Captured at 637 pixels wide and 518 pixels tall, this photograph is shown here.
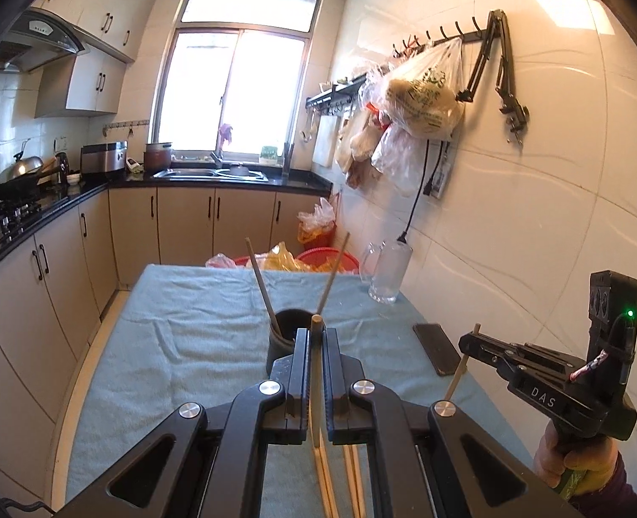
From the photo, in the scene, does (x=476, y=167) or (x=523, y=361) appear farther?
(x=476, y=167)

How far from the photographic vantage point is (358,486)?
0.733 feet

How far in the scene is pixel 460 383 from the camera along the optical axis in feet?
1.379

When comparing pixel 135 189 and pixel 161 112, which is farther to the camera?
pixel 161 112

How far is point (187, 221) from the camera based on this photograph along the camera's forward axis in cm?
142.2

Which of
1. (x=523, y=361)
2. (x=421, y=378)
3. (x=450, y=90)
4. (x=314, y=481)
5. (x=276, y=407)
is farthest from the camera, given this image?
(x=450, y=90)

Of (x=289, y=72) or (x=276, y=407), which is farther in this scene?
(x=289, y=72)

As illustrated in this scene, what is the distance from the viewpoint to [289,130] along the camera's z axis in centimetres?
187.9

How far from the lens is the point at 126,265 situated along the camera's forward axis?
140.5 centimetres

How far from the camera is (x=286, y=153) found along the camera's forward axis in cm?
186.5

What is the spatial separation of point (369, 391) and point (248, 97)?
2.203 meters

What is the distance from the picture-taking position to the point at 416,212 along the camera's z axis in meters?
0.842

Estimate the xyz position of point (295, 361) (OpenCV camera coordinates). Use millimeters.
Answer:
(-9, 39, 93)

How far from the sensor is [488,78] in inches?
18.60

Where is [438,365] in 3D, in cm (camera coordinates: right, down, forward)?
(24.3, 21.3, 45.4)

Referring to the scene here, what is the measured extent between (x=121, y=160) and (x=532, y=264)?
1.973 metres

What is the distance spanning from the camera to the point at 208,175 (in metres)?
1.493

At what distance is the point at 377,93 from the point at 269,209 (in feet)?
3.380

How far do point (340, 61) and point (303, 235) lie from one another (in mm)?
1332

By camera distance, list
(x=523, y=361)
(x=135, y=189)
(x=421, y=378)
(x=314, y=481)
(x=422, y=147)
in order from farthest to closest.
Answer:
(x=135, y=189)
(x=422, y=147)
(x=421, y=378)
(x=314, y=481)
(x=523, y=361)

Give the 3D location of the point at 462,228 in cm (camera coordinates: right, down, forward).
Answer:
(40.2, -8.8, 64.4)

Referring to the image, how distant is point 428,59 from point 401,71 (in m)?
0.102

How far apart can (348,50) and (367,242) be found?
1384 millimetres
